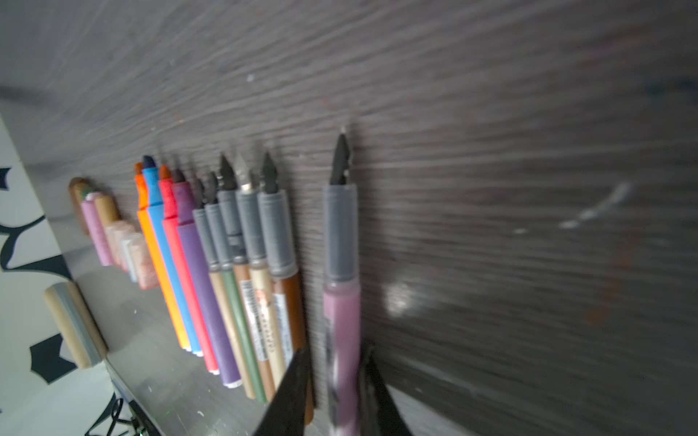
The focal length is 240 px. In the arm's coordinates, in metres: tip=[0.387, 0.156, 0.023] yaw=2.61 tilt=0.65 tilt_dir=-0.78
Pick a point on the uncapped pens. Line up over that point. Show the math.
Uncapped pens: at (227, 263)
Going straight down, the gripper lands at: (332, 360)
Offset right in the image ≈ -0.057 m
Offset up in the image ≈ 0.023 m
Image right, in the arm's axes = (cos(yaw), sin(yaw)) = (cos(2.61), sin(2.61)) = (-0.862, 0.507)
Image up, in the arm's axes = (-sin(yaw), cos(yaw)) = (-0.507, -0.862)
Move = offset right · image right + offset up · image up = -0.057 · (-0.862, 0.507) + 0.023 · (-0.507, -0.862) = (0.037, -0.049) m
Goal = tip + move = (0.387, 0.156) + (0.037, -0.049) = (0.424, 0.107) m
Length of the move = √(0.037² + (-0.049)²) = 0.061 m
Already lined up (within 0.02 m)? 0.061 ≥ 0.02, so no
